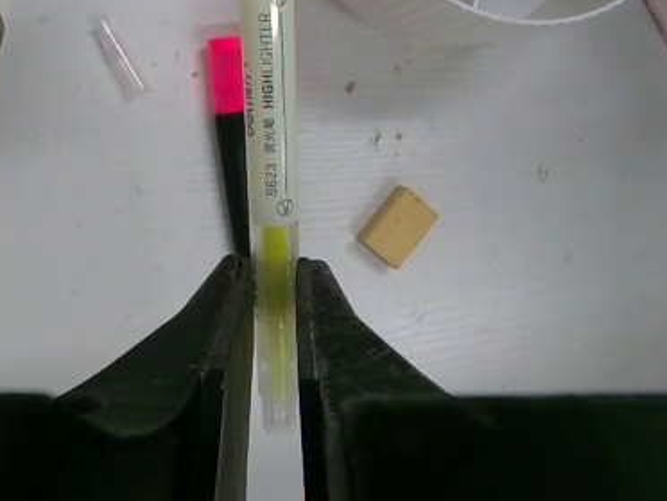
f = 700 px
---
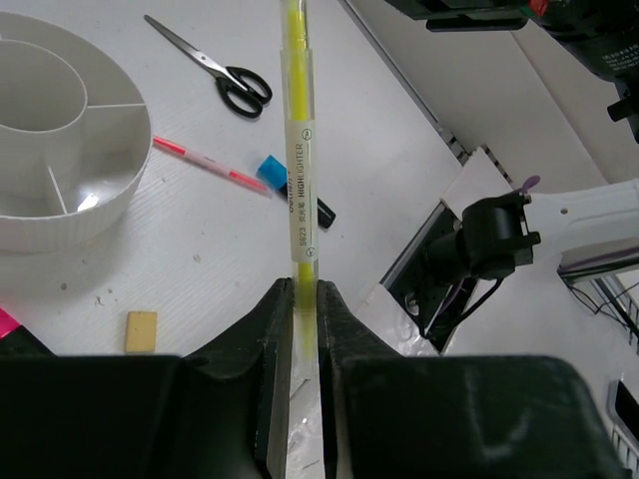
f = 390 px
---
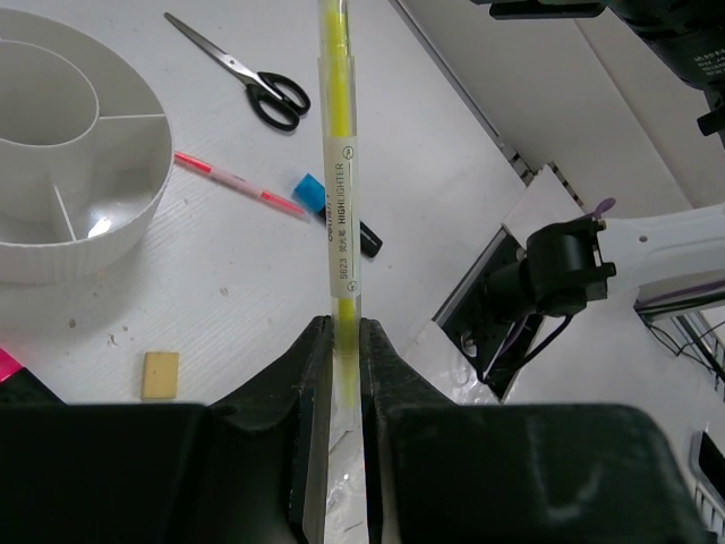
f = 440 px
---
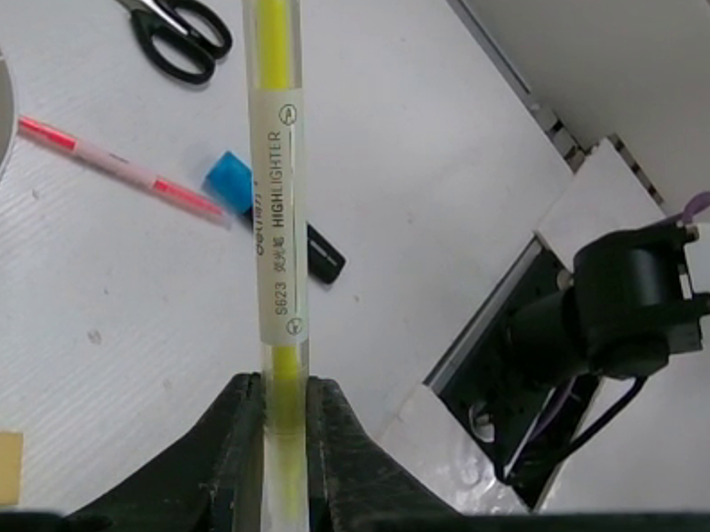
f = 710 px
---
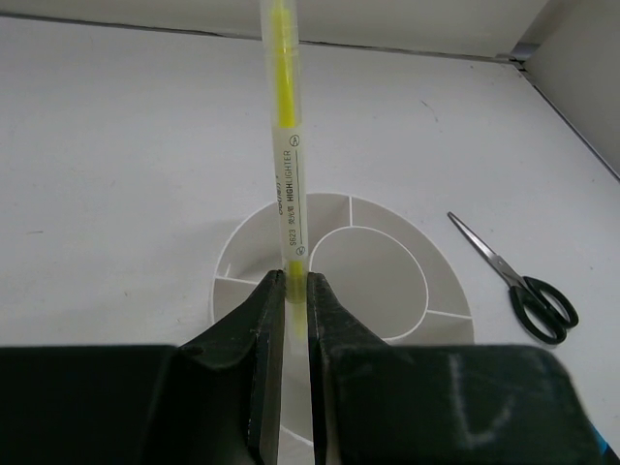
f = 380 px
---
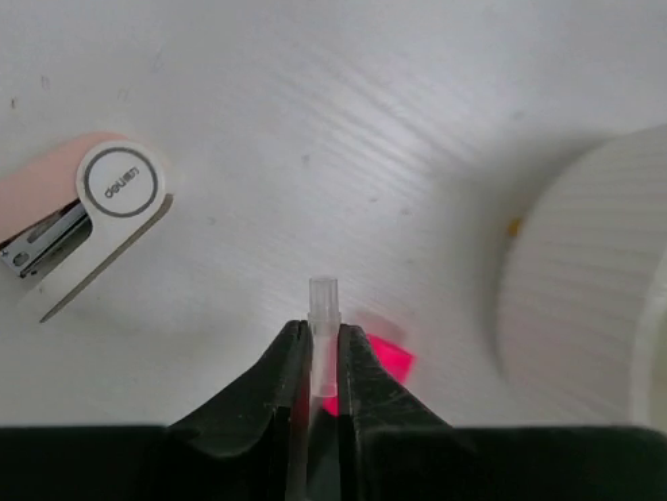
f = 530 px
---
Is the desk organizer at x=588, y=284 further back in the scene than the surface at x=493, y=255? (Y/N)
N
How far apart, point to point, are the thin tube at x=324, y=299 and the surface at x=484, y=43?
I'd say 12.6cm.
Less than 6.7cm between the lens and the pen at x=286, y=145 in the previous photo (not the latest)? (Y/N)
N
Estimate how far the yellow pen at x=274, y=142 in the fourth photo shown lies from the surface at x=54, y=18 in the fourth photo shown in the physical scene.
Roughly 34.7cm.
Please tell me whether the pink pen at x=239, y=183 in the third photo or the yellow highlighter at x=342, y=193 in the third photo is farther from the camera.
It's the pink pen.
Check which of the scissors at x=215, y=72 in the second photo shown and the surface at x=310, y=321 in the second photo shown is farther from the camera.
The scissors at x=215, y=72 in the second photo shown is the farther one.
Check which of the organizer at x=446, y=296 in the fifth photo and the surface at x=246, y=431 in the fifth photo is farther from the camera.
Farther: the organizer at x=446, y=296 in the fifth photo
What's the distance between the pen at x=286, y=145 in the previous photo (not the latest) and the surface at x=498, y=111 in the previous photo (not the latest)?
Around 54.5cm.
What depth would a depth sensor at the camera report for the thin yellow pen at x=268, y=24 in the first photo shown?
Close to 13.0cm.
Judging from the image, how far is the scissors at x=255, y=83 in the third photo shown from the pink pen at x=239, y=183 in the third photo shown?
Around 11.8cm.
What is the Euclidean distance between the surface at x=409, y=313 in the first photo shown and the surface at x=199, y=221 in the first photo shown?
Around 11.0cm, point to point.
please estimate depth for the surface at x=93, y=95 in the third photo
About 23.8cm.
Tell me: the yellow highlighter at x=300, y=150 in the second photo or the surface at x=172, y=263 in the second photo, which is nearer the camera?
The yellow highlighter at x=300, y=150 in the second photo sits closer.
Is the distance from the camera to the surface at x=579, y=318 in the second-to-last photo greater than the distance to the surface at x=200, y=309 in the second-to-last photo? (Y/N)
Y
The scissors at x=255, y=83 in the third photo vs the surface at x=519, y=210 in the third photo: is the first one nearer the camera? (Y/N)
Y
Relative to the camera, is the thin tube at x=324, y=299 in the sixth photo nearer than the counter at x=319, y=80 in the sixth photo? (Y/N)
Y
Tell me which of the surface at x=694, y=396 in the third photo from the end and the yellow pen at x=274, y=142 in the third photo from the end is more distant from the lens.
The surface at x=694, y=396 in the third photo from the end, it's more distant.
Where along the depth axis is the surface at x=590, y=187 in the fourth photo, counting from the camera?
69.6cm from the camera.
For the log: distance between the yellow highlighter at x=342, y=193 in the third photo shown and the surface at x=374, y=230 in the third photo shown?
Roughly 34.3cm in a straight line.
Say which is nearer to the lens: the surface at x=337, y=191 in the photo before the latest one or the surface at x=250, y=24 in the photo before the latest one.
Pretty sure it's the surface at x=337, y=191 in the photo before the latest one.
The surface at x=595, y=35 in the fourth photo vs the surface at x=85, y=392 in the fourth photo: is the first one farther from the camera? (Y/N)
Y
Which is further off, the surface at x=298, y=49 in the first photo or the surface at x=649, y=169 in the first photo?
The surface at x=649, y=169 in the first photo is farther.
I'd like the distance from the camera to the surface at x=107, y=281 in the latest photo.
18.6cm from the camera.
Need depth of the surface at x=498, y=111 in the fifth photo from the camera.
The depth is 55.5cm.
